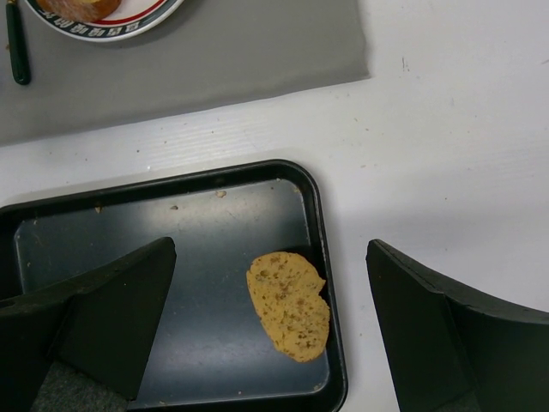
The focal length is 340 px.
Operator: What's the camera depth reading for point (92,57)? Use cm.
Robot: roughly 33.1 centimetres
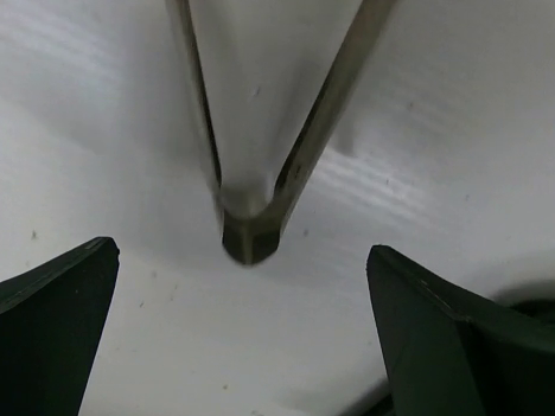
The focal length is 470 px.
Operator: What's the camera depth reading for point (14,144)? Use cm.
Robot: roughly 15.6 centimetres
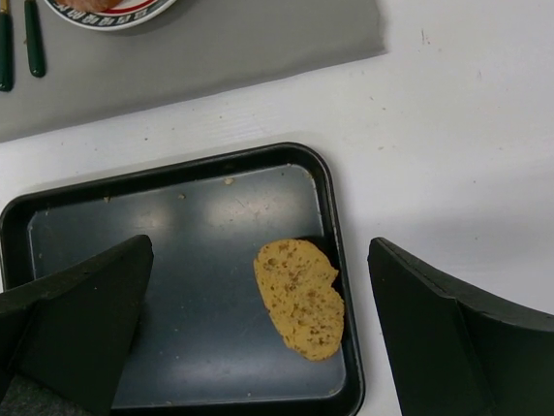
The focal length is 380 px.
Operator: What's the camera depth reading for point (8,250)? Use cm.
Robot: roughly 38.3 centimetres
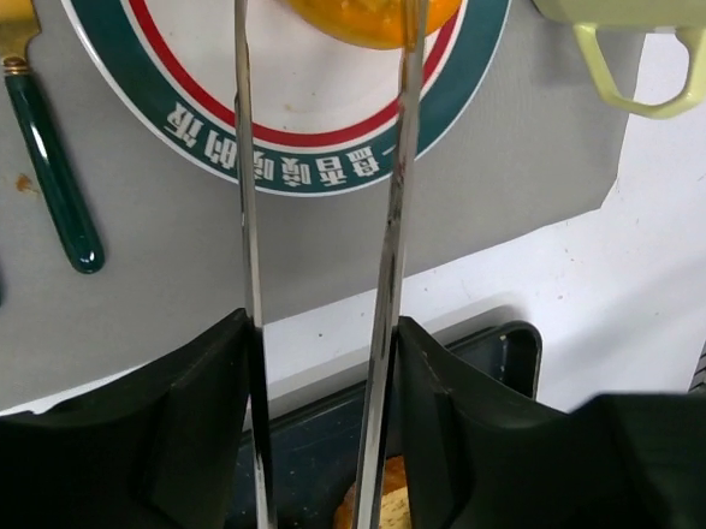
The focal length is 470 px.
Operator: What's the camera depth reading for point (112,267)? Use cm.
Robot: roughly 20.8 centimetres
